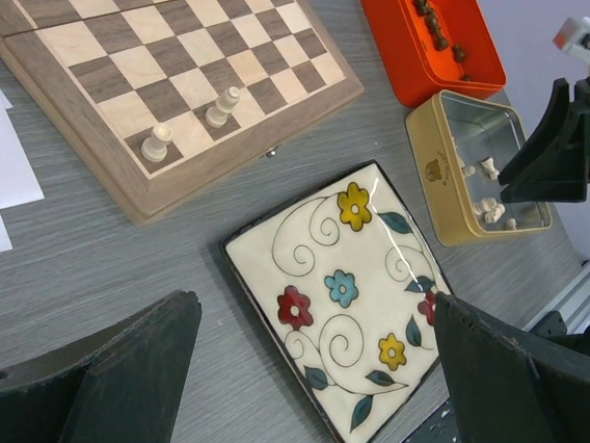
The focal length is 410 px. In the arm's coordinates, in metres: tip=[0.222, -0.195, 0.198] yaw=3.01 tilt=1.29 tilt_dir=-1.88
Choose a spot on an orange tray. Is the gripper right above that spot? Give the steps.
Orange tray: pixel (419, 70)
Going straight down, the gripper lands at: (176, 353)
Error right in the picture ≈ 0.226 m
Error up in the picture ≈ 0.340 m
Picture right, in the arm's axes = (cos(yaw), sin(yaw)) = (cos(3.01), sin(3.01)) = (-0.991, 0.131)
Picture up, in the arm's axes = (-sin(yaw), cos(yaw)) = (-0.131, -0.991)
Move = error right × picture right + error up × picture up = 0.226 × (-0.991, 0.131) + 0.340 × (-0.131, -0.991) = (-0.269, -0.307) m
New position = tip + move = (0.222, -0.195) + (-0.269, -0.307) = (-0.047, -0.502) m
Distance to move = √((-0.269)² + (-0.307)²) = 0.408 m
Lined up (within 0.02 m)? 0.408 ≥ 0.02, so no
